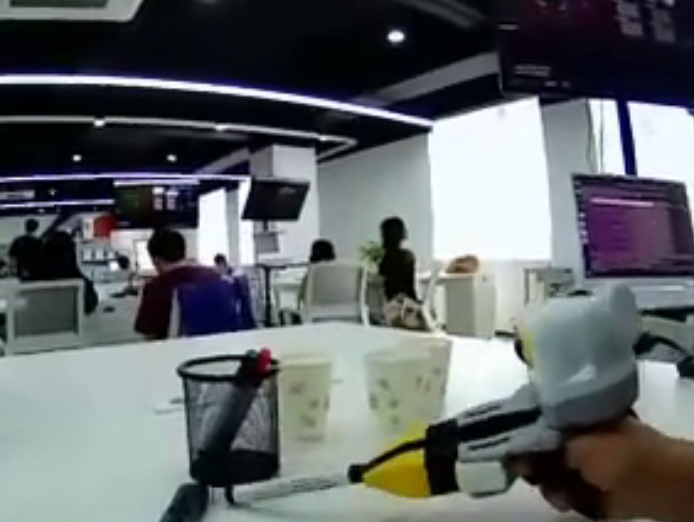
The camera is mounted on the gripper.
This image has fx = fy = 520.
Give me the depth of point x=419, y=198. 5.81 m
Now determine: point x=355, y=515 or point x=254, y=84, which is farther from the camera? point x=254, y=84
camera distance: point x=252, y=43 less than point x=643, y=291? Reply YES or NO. NO
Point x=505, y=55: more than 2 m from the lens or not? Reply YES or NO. NO
